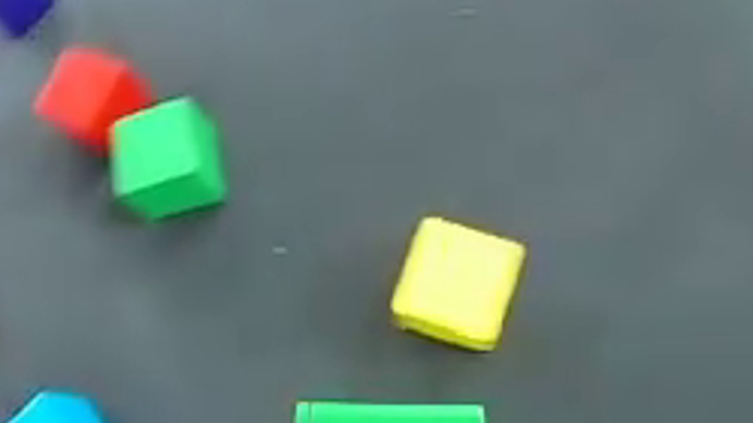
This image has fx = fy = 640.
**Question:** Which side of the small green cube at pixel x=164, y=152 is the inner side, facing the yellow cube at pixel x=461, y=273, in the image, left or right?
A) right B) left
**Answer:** A

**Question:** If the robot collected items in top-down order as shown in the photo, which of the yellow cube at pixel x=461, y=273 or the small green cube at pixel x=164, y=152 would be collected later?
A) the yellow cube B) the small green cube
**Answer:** A

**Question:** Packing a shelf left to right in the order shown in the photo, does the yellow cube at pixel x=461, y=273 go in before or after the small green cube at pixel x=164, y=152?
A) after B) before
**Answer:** A

